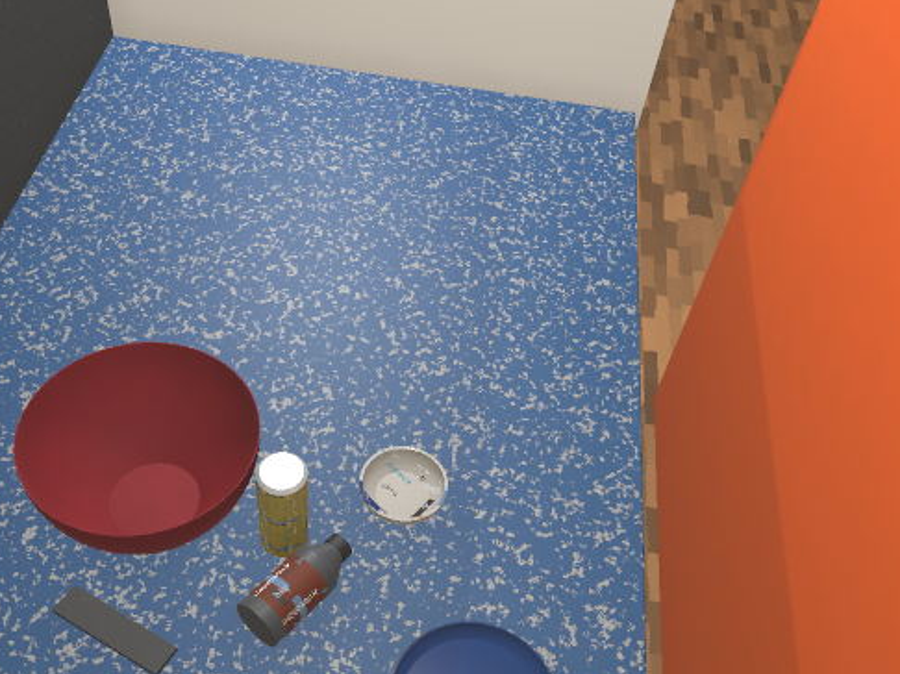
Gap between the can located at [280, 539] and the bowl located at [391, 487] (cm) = 7
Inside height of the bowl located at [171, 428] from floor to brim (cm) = 13
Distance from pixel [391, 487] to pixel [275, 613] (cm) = 23
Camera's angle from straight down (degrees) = 42
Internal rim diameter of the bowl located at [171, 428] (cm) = 24
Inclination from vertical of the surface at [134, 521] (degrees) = 90
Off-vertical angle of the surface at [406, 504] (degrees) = 90
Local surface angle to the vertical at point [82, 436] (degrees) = 35
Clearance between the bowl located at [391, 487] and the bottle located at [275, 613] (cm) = 6
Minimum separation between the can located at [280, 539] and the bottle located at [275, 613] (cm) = 1
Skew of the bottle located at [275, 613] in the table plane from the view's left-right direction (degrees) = 51
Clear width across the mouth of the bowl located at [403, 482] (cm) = 9
